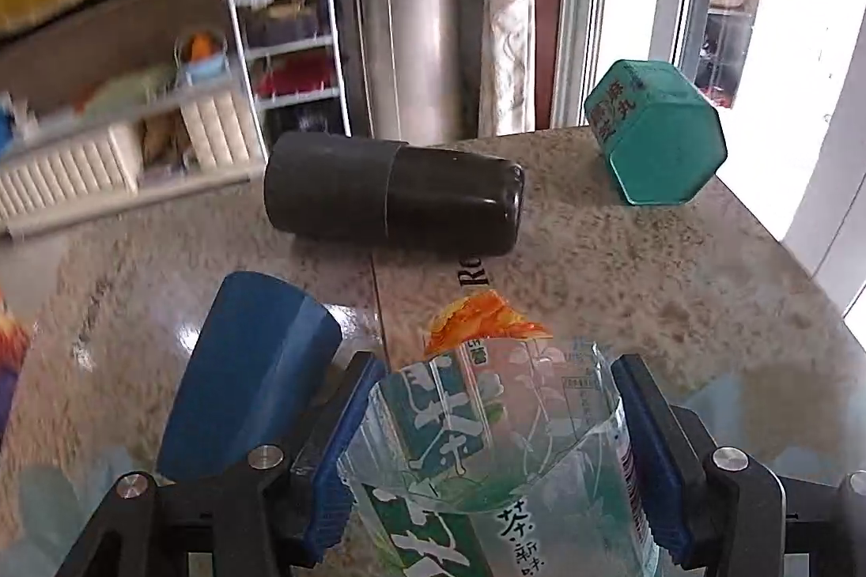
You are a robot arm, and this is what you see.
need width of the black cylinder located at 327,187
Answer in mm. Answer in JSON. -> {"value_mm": 70}
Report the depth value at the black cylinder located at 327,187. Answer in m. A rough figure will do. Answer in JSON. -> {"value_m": 0.30}
